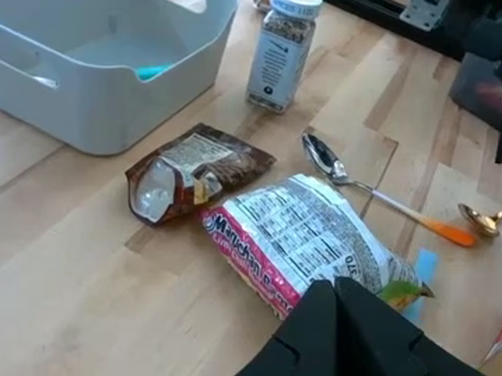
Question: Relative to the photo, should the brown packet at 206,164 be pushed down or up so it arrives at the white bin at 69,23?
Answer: up

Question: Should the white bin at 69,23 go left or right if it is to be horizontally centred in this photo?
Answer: right

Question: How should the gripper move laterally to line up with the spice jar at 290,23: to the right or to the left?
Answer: left

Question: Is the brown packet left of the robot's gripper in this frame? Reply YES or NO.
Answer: YES

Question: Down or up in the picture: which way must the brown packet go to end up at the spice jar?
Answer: up

